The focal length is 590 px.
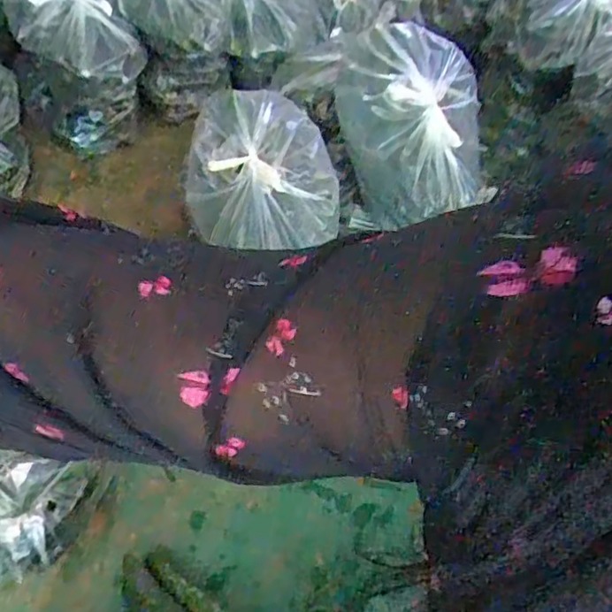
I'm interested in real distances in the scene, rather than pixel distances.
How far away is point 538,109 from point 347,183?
1.164 feet

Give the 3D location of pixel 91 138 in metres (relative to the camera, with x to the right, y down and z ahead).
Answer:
(-0.417, -0.326, 1.154)

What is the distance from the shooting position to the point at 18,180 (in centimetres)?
102.7

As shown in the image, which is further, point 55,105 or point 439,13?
point 439,13

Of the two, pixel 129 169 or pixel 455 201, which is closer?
pixel 455 201

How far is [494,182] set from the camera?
103.2 cm

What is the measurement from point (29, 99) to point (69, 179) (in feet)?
0.574

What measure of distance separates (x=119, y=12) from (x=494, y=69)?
26.08 inches

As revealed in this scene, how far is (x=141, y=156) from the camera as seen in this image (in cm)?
122.9

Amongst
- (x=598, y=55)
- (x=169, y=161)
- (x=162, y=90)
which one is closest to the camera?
(x=598, y=55)

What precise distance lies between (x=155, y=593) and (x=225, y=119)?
66.5 cm

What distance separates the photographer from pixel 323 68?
3.832ft

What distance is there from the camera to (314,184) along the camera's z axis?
0.876m

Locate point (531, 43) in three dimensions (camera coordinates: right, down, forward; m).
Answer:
(0.357, -0.416, 0.942)

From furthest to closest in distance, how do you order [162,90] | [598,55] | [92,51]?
[162,90], [92,51], [598,55]

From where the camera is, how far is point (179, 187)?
40.02 inches

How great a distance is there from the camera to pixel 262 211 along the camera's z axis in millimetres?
852

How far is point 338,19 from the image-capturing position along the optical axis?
1.345 m

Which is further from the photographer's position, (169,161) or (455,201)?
(169,161)

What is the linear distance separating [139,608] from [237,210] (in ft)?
1.726

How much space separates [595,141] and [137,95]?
796 mm

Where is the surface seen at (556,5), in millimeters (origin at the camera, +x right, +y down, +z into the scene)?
(385, -461, 911)

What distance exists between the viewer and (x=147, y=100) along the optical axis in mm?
1142
